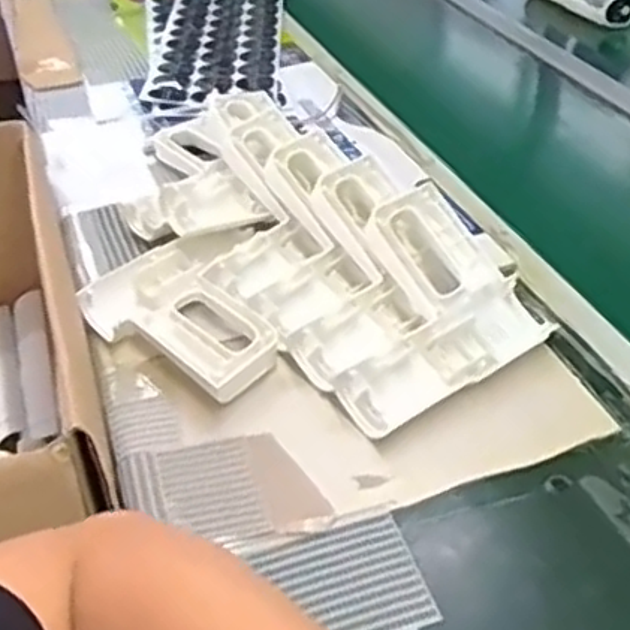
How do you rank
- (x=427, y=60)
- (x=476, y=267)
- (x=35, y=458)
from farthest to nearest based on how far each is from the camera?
1. (x=427, y=60)
2. (x=476, y=267)
3. (x=35, y=458)

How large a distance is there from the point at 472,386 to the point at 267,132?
37.6 centimetres

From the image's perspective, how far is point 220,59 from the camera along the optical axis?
4.235ft

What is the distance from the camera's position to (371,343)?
0.792 meters

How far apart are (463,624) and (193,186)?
0.500m

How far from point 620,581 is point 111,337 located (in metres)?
0.444

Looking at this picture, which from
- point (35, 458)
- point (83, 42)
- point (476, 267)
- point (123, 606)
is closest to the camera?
point (123, 606)

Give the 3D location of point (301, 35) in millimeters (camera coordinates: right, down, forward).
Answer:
(-21, -438, 1364)

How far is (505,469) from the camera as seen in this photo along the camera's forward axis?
694mm

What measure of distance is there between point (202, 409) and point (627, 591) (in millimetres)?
341

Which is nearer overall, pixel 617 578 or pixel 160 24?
pixel 617 578

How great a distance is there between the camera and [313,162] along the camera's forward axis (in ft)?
2.927

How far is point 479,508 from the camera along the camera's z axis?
26.31 inches

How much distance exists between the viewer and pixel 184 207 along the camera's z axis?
87.9cm

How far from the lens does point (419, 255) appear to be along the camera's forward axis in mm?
842

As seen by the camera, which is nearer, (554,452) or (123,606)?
(123,606)

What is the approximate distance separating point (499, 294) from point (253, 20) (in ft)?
2.571

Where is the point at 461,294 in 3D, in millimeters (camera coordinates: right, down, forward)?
(128, -20, 795)

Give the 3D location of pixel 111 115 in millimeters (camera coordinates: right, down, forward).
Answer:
(-268, -262, 1146)

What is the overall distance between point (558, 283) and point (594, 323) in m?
0.056

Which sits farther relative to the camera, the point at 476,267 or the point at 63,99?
the point at 63,99

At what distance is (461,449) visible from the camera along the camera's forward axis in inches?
27.66

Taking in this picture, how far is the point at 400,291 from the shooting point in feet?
2.645
